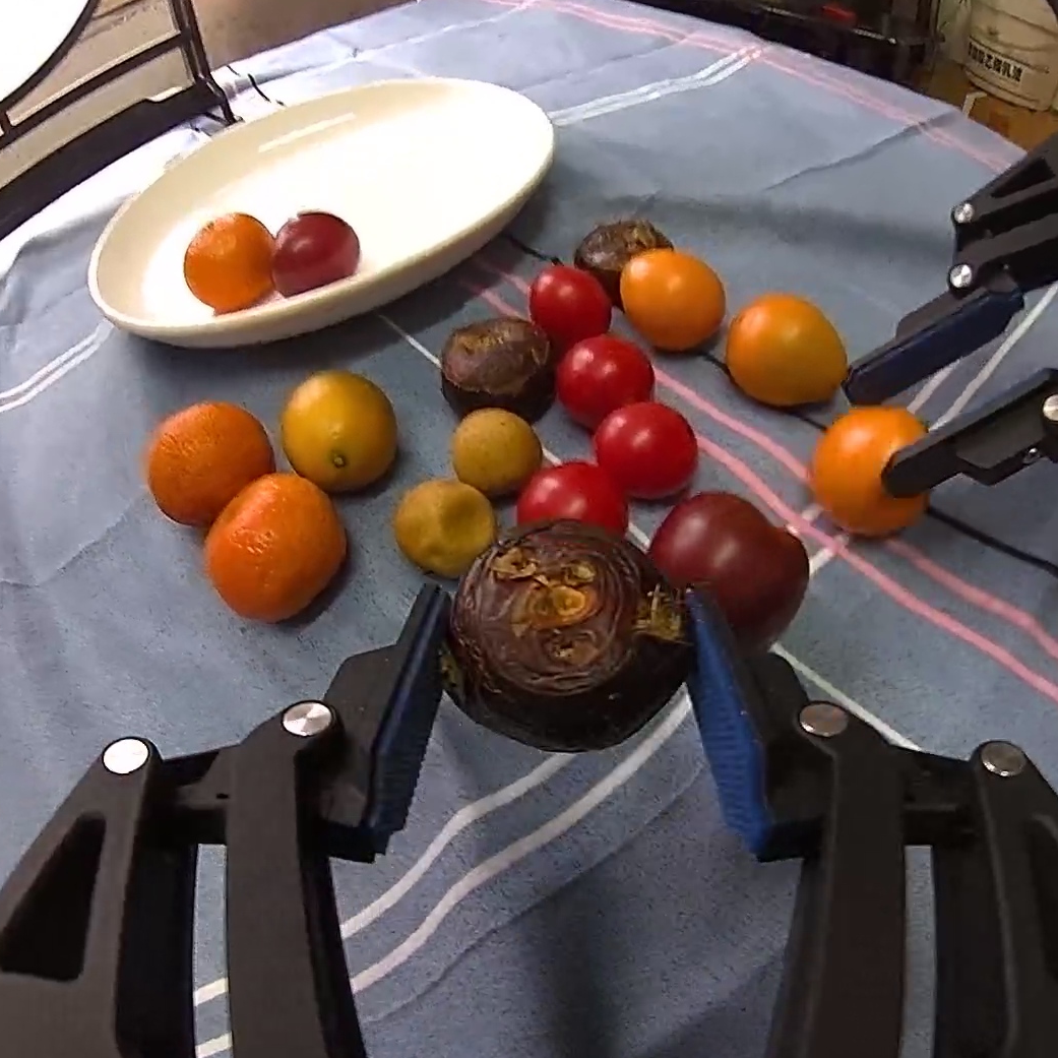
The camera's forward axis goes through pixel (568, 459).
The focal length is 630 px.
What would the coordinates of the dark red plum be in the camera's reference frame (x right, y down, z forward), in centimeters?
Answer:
(-9.8, -7.7, 22.5)
